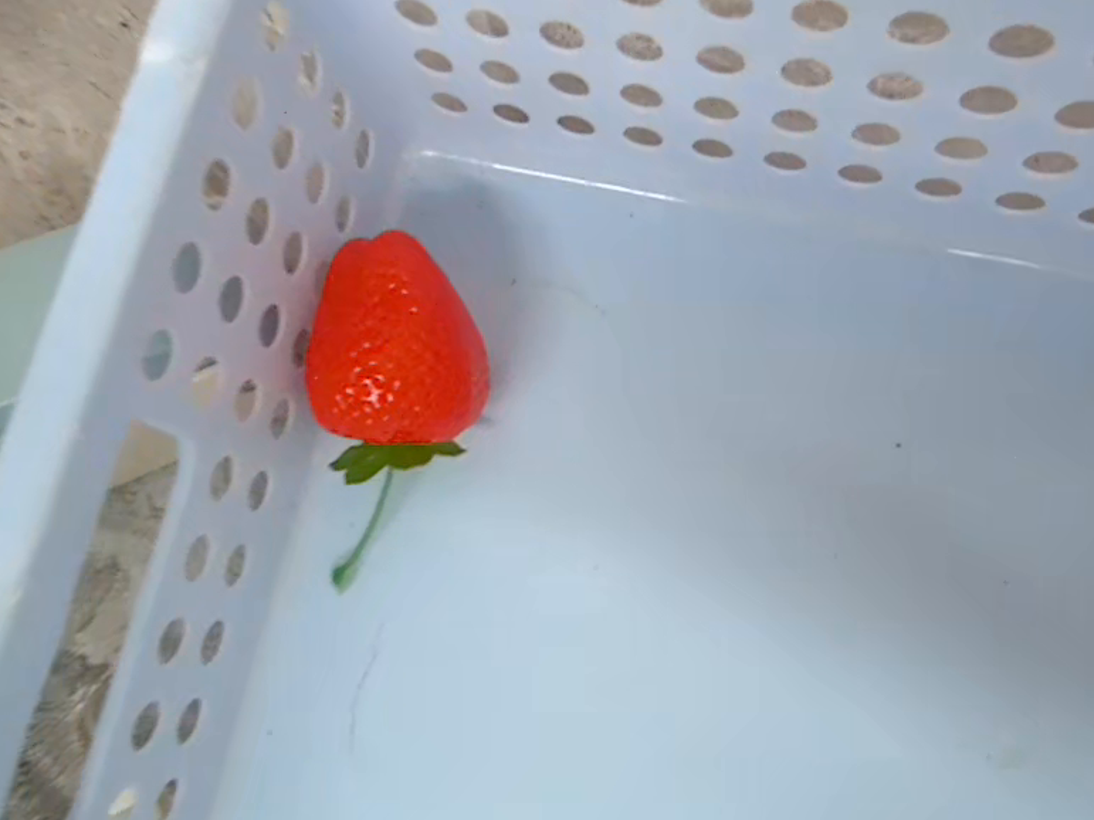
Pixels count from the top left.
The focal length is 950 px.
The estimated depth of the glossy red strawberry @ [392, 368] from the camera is 187mm.
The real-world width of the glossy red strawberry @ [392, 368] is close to 34mm.
